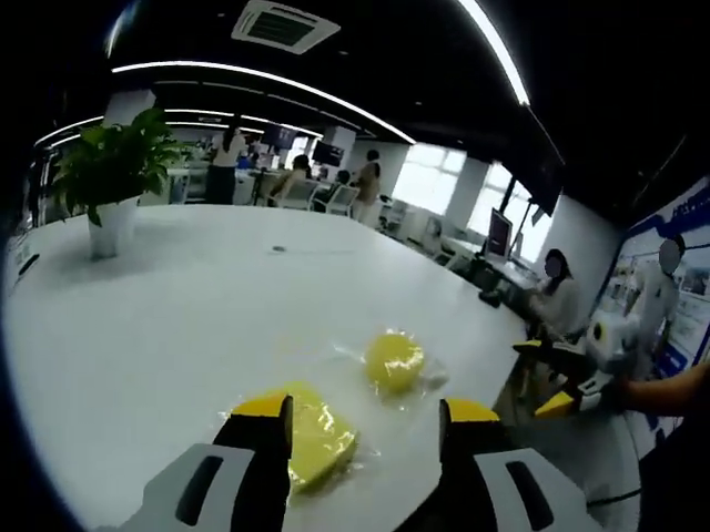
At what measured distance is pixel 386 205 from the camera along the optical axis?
460.6 centimetres

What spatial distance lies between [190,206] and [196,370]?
0.863m

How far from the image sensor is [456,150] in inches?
174.82

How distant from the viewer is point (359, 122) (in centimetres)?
477.4

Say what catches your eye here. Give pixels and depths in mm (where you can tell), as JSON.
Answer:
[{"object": "rectangular yellow block", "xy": [316, 432], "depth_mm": 162}, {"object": "potted plant", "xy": [109, 177]}, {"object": "round yellow block", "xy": [394, 358], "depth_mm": 284}]

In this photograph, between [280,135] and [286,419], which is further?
[280,135]

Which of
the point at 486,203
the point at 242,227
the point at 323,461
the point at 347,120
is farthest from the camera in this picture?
the point at 347,120

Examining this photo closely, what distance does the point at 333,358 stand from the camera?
0.310 metres

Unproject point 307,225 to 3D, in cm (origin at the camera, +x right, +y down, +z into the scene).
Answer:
(-23.9, -26.2, 90.9)

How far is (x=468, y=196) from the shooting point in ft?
14.620

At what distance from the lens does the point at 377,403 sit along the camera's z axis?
260 millimetres

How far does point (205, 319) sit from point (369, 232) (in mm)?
987

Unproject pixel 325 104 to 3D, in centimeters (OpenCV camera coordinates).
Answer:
(-92.6, -416.8, 399.4)

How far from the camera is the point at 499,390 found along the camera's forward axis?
0.342m

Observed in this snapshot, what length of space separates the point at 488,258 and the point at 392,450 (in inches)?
38.75

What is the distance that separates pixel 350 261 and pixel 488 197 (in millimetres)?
4750

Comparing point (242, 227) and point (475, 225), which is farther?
point (475, 225)

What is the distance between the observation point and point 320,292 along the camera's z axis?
0.463 meters
